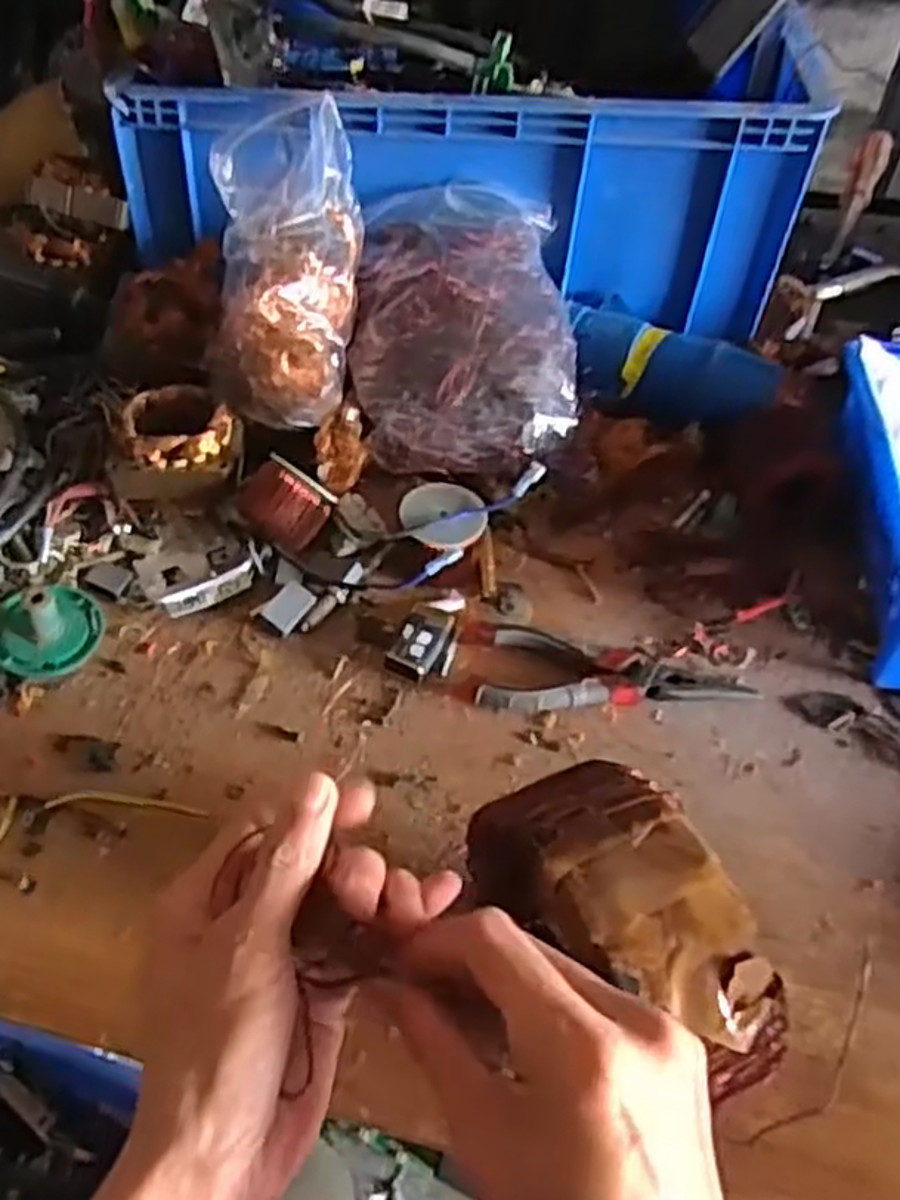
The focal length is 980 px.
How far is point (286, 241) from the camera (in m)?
0.611
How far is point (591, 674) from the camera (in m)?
0.540
